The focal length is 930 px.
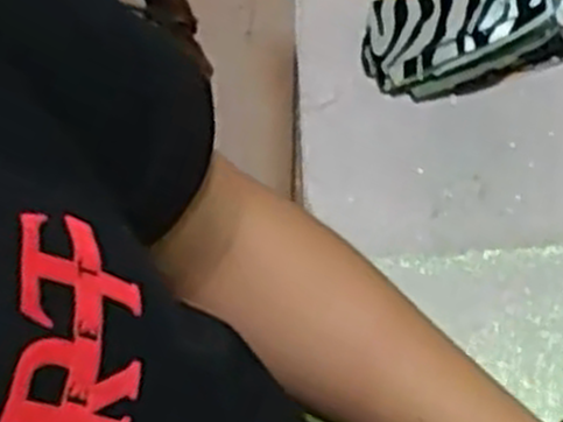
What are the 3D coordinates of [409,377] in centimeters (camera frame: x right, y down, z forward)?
(5.1, 6.6, 36.8)

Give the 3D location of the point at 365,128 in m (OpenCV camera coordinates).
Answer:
(0.061, -0.058, 0.672)

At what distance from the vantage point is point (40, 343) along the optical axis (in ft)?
0.705

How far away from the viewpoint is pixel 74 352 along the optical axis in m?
0.221

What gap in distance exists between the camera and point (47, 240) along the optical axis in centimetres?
22.9

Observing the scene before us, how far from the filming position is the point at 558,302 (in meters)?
0.590

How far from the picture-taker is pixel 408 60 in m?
0.654

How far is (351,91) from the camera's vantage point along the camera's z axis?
2.243 feet

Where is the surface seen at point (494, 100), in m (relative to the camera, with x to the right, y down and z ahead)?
(0.157, -0.082, 0.681)

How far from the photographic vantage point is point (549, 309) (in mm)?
589

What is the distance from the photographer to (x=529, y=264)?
1.987ft

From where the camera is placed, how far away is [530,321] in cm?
58.9
